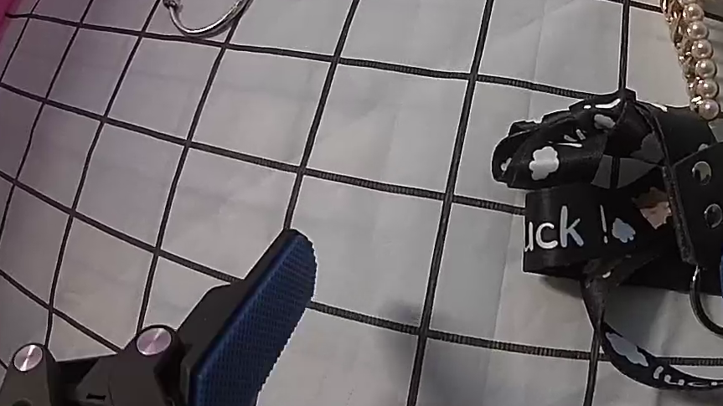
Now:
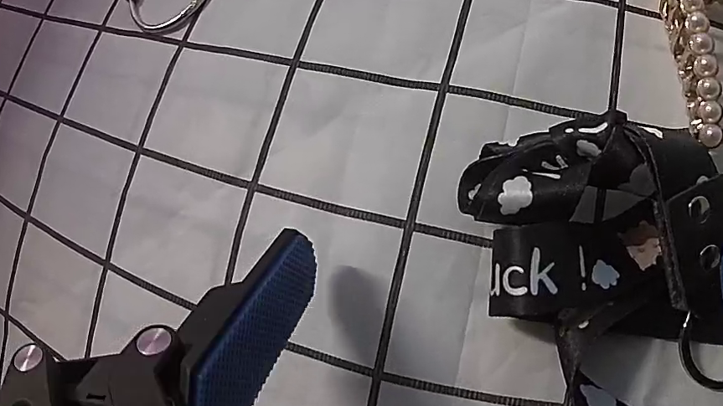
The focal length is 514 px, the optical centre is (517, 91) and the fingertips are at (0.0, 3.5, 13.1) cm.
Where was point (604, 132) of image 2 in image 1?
[617, 107]
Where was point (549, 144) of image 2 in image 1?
[570, 119]
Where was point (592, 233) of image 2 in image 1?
[610, 197]
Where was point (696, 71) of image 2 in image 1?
[694, 55]
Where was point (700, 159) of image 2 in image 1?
[701, 131]
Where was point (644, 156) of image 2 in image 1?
[652, 127]
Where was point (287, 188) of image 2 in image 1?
[335, 170]
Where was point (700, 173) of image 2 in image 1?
[701, 141]
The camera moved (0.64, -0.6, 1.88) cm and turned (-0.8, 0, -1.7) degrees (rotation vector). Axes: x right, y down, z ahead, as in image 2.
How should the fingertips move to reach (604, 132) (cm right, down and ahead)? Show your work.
Same point in image 1: (617, 107)
Lens distortion: small
With the camera's turn undone = (617, 107) rotated by (0.8, 0, 1.7) degrees = (617, 103)
Disparity in y = 103 - 132 = -29 px
Pixels from centre = 103 - 91 = 12 px
Depth = (focal length * move down - pixels from centre * move ahead) / disparity = (514 * (-0.6) - 12 * 1.88) / (-29) = (-308.4 - 22.56) / (-29) = -330.96 / (-29) = 11.4 cm
Right of the camera = (x - centre x) * depth / focal length = (604 - 517) * 11.4 / 514 = 1.9 cm
Down from the camera = (y - centre y) * depth / focal length = (132 - 91) * 11.4 / 514 = 0.9 cm
Offset = (right, down, depth) - fingertips = (1.9, 0.9, 11.4) - (0.0, 3.5, 13.1) = (1.9, -2.6, -1.7) cm
Between the fingers? no
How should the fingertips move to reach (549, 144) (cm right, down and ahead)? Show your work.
Same point in image 1: (570, 119)
Lens distortion: small
With the camera's turn undone = (570, 119) rotated by (0.8, 0, 1.7) degrees = (569, 113)
Disparity in y = 113 - 144 = -31 px
Pixels from centre = 113 - 91 = 22 px
Depth = (focal length * move down - pixels from centre * move ahead) / disparity = (514 * (-0.6) - 22 * 1.88) / (-31) = (-308.4 - 41.36) / (-31) = -349.76 / (-31) = 11.3 cm
Right of the camera = (x - centre x) * depth / focal length = (549 - 517) * 11.3 / 514 = 0.7 cm
Down from the camera = (y - centre y) * depth / focal length = (144 - 91) * 11.3 / 514 = 1.2 cm
Offset = (right, down, depth) - fingertips = (0.7, 1.2, 11.3) - (0.0, 3.5, 13.1) = (0.7, -2.3, -1.8) cm
Between the fingers? no
